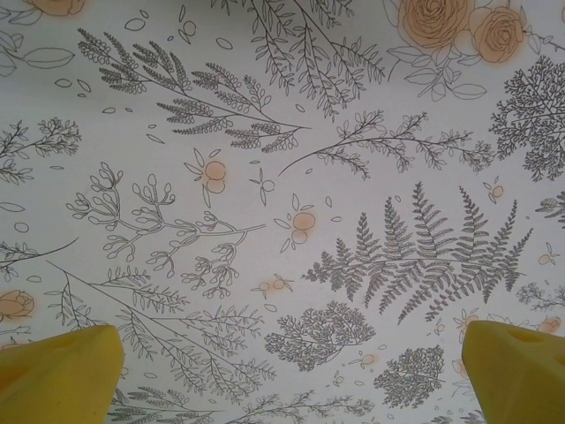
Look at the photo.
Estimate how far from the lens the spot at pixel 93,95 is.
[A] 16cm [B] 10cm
[A]

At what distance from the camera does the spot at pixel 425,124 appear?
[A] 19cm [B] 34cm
[A]

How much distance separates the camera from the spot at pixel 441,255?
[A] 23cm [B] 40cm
[A]

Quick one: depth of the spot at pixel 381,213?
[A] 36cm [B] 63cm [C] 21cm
[C]

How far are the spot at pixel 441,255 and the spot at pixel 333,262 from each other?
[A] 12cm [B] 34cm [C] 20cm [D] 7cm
[D]

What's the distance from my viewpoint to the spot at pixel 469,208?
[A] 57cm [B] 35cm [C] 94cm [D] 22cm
[D]

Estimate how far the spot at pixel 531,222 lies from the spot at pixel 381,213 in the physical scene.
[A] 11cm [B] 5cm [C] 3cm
[A]

